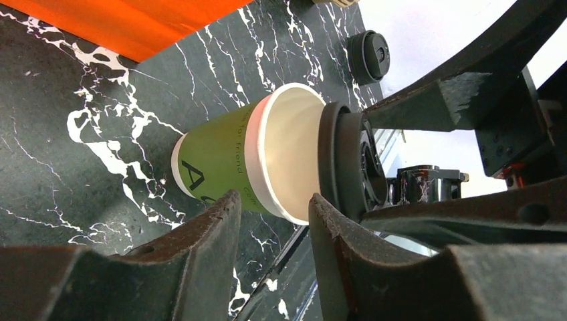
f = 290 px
From the camera's view, to reach the cup, which way must the black lid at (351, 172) travel horizontally?
=> Left.
Looking at this image, if the gripper moves 1 cm forward, will the fingertips stop short of the cup? (Y/N)
=> Y.
